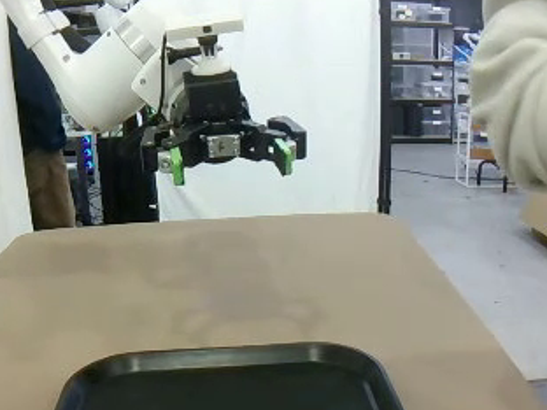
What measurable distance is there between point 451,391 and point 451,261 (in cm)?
287.0

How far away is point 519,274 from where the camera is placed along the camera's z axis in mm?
3039

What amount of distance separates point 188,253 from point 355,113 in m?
1.667

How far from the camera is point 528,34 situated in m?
0.360

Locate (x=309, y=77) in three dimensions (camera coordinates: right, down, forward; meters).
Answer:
(0.142, -0.485, 2.410)

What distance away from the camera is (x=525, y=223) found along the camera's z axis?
376.2 centimetres

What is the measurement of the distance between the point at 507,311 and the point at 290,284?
87.93 inches

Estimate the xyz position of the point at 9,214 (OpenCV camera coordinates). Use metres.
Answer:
(-0.808, 0.015, 1.857)

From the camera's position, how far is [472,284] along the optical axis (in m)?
2.924

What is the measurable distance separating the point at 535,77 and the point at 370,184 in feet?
6.889

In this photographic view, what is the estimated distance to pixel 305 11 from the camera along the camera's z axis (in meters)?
2.338

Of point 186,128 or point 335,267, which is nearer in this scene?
point 186,128

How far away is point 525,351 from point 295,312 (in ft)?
6.558

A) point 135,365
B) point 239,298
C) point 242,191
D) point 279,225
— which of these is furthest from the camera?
point 242,191

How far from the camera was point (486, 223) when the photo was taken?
150.13 inches

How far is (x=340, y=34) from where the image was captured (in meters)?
2.308

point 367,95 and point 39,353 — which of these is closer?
point 39,353

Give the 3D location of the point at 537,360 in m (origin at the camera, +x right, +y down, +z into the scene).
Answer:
(1.012, 0.553, 2.241)

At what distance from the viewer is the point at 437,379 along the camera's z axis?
1.561 ft

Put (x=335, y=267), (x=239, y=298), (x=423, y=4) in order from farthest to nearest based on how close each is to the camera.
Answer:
(x=423, y=4), (x=335, y=267), (x=239, y=298)

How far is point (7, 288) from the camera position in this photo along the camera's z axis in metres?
0.728

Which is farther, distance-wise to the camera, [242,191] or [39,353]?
[242,191]

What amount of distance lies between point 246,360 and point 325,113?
78.40 inches
